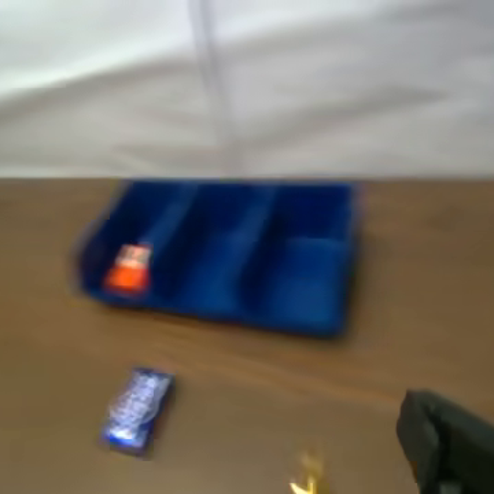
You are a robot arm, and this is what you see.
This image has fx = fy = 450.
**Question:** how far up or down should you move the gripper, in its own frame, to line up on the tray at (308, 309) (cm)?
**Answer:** 20.0 cm down.

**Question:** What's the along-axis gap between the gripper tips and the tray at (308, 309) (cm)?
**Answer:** 31.1 cm.

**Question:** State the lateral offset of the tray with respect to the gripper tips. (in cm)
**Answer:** 11.1 cm to the right.

